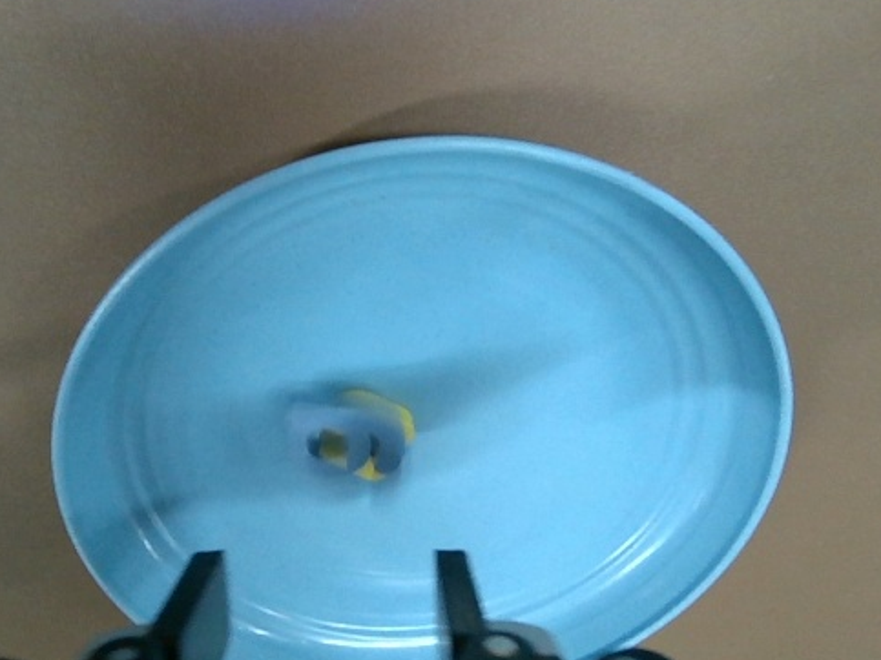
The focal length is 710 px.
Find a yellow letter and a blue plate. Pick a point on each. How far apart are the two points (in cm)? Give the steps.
Yellow letter: at (376, 425), depth ≈ 19.7 cm
Blue plate: at (610, 341), depth ≈ 19.4 cm
Difference across the image ≈ 6.8 cm
Depth difference = 19.7 - 19.4 = 0.3 cm
Straight-line distance = sqrt(difference across the image^2 + depth difference^2) = sqrt(6.8^2 + 0.3^2) = 6.8 cm
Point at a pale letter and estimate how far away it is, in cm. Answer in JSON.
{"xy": [331, 434], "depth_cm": 20.1}
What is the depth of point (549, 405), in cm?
20.5
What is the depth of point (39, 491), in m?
0.218
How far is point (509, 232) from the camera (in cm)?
17.6
